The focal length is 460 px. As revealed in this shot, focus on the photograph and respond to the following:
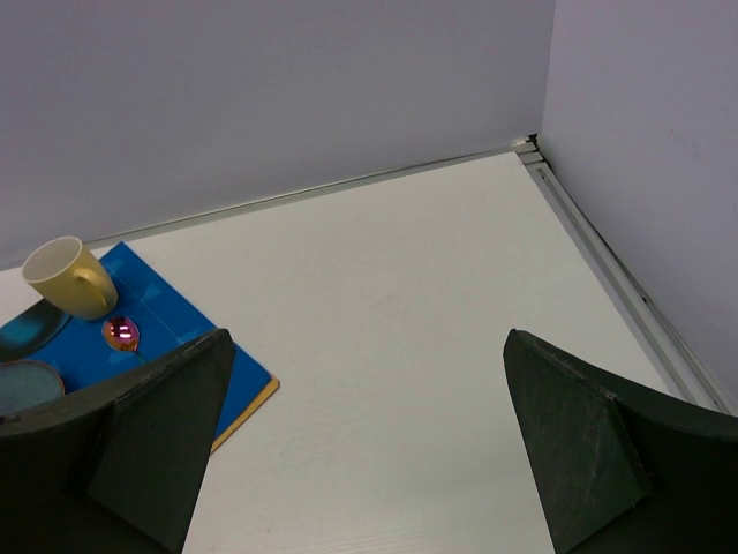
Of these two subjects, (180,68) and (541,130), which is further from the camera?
(541,130)

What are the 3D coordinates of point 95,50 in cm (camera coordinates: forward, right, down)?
(55.9, -33.6, -28.0)

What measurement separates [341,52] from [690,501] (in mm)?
640

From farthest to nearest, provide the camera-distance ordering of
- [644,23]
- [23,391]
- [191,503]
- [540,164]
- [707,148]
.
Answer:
[540,164] > [23,391] > [644,23] > [707,148] > [191,503]

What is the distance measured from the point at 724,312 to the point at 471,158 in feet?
1.394

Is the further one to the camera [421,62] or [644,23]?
[421,62]

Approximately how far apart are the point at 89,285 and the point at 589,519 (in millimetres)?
642

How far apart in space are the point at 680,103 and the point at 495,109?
0.316m

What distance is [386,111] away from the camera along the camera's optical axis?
68.1cm

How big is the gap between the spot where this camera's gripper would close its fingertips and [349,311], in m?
0.416

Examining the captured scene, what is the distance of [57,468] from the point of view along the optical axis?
0.068m

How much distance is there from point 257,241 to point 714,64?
0.559 meters

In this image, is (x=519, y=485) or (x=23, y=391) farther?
(x=23, y=391)

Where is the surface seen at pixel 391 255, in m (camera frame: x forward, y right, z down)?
(0.613, 0.036, -0.026)

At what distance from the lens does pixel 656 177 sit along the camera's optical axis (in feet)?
1.561

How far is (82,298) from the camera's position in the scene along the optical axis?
59.5cm

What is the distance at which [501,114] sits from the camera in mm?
711

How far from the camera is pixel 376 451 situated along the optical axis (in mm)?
444

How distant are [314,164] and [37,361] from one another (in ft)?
1.537

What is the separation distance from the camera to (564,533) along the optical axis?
0.336ft

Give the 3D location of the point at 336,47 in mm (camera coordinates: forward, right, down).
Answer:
(600, -38, -302)

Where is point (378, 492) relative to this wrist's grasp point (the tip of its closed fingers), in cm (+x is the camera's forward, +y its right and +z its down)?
(27.1, 1.3, 18.1)

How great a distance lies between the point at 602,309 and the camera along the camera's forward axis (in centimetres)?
50.5

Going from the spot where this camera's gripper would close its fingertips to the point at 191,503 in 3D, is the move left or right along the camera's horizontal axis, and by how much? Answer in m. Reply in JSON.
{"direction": "left", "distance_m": 0.045}

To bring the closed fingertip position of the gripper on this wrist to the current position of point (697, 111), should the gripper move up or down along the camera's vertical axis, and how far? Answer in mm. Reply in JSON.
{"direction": "up", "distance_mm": 167}

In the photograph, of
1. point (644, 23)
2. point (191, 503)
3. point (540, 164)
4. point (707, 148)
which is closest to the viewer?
point (191, 503)

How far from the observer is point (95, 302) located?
0.609 meters
